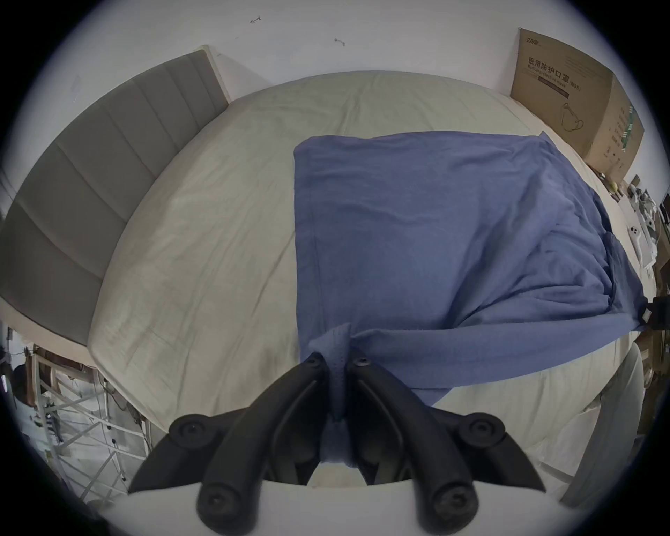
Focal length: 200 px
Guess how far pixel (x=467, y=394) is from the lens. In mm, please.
About 105mm
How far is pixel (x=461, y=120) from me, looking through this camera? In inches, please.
About 11in
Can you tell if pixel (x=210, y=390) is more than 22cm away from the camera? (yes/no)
No
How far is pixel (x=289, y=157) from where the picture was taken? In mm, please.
About 258mm
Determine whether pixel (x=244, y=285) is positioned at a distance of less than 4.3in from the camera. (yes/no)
No
